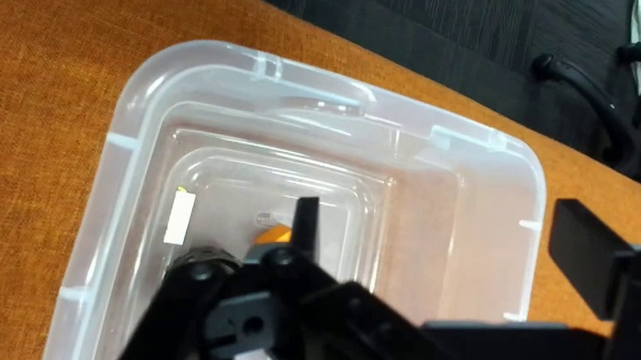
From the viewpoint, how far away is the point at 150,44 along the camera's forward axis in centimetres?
34.0

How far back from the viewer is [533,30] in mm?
1270

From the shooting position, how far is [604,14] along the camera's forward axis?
54.88 inches

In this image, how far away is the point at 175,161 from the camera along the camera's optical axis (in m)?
0.350

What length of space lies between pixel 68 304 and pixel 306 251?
5.41 inches

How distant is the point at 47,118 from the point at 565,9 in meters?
1.410

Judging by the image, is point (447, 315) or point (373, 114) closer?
point (373, 114)

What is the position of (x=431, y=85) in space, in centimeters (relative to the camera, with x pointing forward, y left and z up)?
(45.7, -10.9, 9.2)

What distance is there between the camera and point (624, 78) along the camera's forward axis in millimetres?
1451

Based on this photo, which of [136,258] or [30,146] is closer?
[30,146]

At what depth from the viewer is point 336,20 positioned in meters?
1.030

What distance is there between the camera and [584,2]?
1.350 metres

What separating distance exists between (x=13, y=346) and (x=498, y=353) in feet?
1.081

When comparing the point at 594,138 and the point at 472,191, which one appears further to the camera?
the point at 594,138

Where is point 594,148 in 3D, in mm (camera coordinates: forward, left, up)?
(1392, -832, 96)

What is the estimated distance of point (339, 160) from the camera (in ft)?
1.295

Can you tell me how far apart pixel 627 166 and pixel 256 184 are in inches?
44.45
